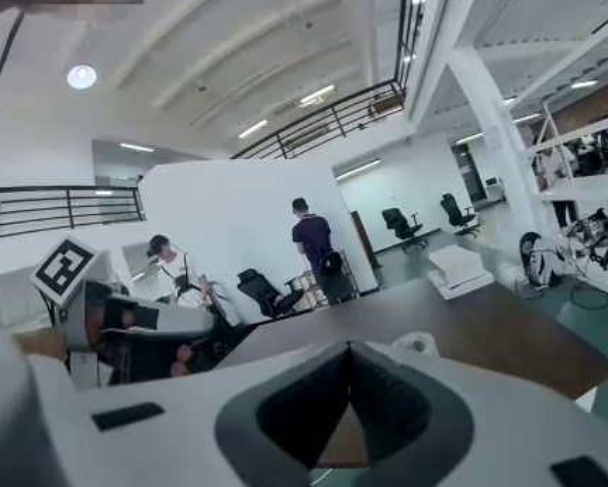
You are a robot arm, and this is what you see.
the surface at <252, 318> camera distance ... 361 centimetres
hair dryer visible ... no
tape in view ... yes
